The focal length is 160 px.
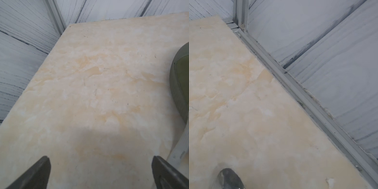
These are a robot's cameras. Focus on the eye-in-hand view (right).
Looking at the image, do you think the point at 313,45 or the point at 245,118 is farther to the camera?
the point at 313,45

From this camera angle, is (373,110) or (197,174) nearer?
(197,174)

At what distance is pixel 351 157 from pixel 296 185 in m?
0.09

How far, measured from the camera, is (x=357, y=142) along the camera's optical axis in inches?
10.27

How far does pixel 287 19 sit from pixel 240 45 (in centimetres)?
10.5

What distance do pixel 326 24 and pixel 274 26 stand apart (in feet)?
0.38

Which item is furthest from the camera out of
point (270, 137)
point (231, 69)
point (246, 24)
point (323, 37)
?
point (246, 24)

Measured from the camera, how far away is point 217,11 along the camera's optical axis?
0.41 m

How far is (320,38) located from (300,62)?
0.157 feet

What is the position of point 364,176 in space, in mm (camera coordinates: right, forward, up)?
(88, 221, -90)

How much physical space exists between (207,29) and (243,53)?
11.4cm

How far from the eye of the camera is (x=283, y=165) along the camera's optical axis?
0.622ft

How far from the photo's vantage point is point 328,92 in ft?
1.03

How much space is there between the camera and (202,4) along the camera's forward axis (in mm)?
381

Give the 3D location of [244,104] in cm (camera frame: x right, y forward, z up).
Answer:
(-5.6, 23.3, -1.4)

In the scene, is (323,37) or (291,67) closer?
(323,37)

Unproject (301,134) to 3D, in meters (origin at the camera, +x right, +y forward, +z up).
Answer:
(0.021, 0.227, -0.049)

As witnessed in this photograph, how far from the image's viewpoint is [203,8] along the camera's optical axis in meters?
0.39

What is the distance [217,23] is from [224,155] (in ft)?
1.01

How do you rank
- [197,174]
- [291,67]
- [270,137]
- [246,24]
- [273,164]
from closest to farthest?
[197,174], [273,164], [270,137], [291,67], [246,24]

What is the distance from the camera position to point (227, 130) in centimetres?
19.6

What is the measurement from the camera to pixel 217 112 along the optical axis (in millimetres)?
210

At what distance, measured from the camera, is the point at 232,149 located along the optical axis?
18.2cm
